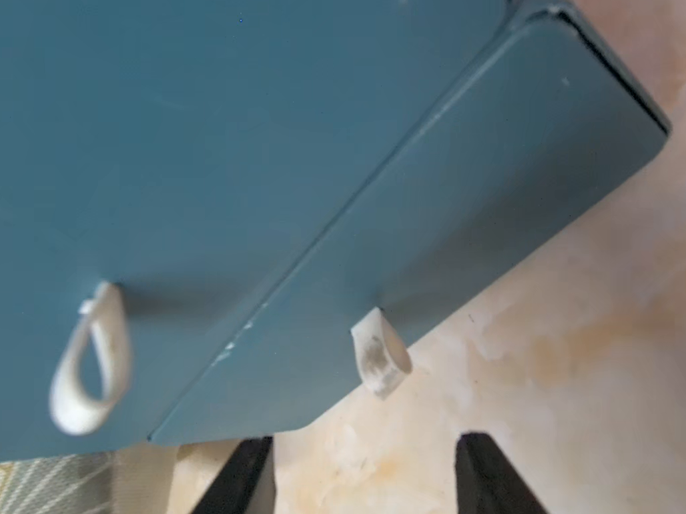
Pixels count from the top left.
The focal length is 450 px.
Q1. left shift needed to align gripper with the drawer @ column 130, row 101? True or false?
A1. True.

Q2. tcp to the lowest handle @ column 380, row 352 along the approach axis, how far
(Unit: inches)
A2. Around 1.4 in.

